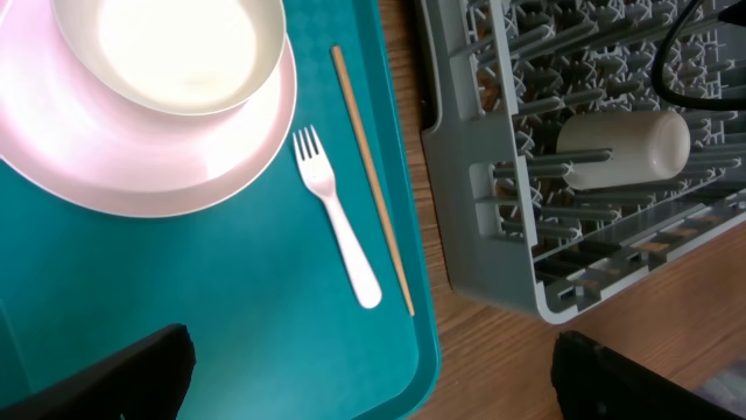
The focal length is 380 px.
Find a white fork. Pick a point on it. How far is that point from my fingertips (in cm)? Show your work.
Where the fingertips would meet: pixel (370, 345), depth ~ 9.5 cm
White fork: pixel (317, 174), depth ~ 29.8 cm
Forward = object depth - fingertip depth = 29.8 - 9.5 = 20.3 cm
Right of the fingertips ~ -4.3 cm
Down from the fingertips ~ -6.3 cm
Distance = sqrt(forward**2 + right**2 + down**2) = sqrt(20.3**2 + (-4.3)**2 + (-6.3)**2) = 21.7 cm
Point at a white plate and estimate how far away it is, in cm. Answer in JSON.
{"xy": [138, 162], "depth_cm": 25.0}
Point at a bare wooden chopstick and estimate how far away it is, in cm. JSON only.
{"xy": [338, 56], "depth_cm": 30.1}
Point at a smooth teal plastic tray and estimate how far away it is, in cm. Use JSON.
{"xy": [229, 270], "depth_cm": 28.1}
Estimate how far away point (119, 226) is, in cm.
25.1
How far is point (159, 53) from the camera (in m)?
0.251
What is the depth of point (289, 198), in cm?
29.6
